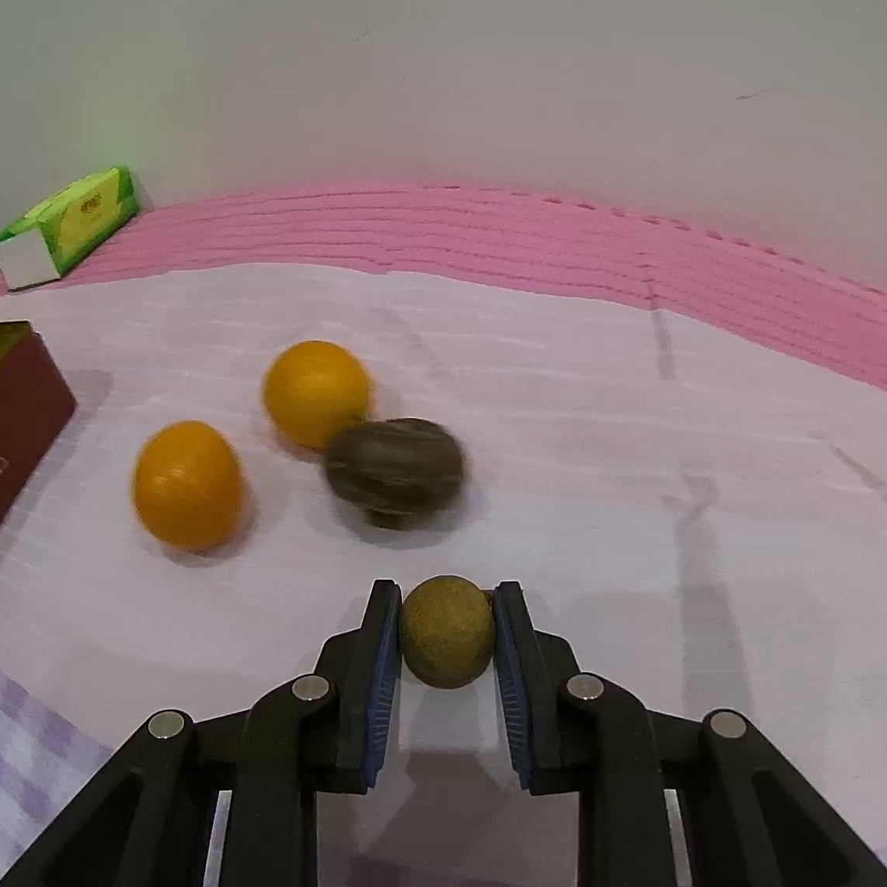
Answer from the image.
- the passion fruit at pixel 392,469 grasp width (metres): 0.038
- camera depth of the small brown fruit at pixel 445,631 (metres): 0.104
- the passion fruit at pixel 392,469 depth estimate (metres): 0.123
